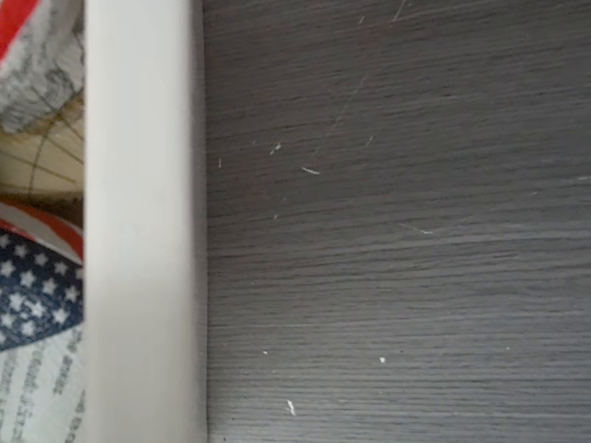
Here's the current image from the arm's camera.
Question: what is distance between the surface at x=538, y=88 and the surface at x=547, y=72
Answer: Roughly 0.6 centimetres

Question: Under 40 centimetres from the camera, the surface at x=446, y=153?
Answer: Yes

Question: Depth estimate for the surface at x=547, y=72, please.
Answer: Roughly 23.5 centimetres

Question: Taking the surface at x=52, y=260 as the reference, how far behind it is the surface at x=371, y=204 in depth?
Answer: Roughly 14.6 centimetres

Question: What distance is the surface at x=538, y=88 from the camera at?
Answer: Roughly 23.5 centimetres

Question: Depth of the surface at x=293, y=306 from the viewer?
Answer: Roughly 23.1 centimetres

